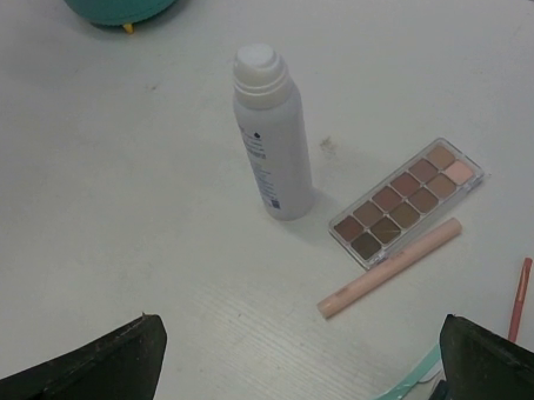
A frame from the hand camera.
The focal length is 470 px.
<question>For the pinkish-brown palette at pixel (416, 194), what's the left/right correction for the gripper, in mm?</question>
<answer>right: 95</answer>
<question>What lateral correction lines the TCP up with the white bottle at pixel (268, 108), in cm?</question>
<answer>left: 1.9</answer>
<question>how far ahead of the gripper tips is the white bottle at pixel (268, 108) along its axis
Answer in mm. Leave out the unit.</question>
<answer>164</answer>
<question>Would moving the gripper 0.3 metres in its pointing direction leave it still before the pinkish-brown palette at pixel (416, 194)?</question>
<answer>No</answer>
